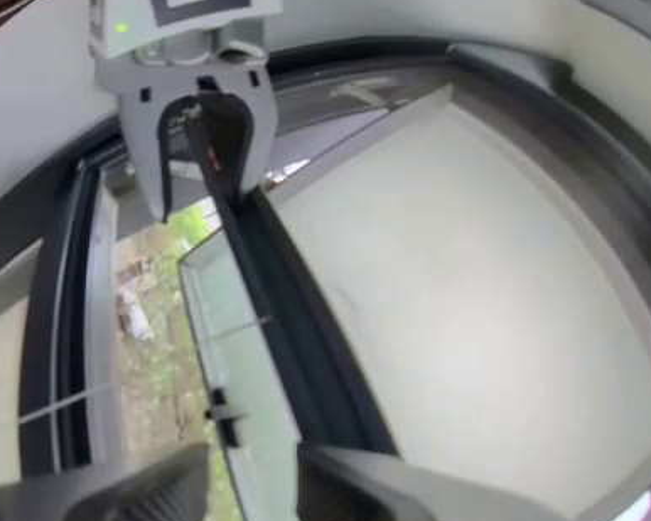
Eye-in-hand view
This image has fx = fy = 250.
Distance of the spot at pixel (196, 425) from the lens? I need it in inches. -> ~50.5in.
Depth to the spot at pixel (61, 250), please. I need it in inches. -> ~7.7in.
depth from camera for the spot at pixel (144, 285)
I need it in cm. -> ~172.9cm.
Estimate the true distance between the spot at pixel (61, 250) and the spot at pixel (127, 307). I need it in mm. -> ~1761mm.
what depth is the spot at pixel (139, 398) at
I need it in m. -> ~1.113m.
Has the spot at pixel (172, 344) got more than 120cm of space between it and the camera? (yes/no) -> Yes.
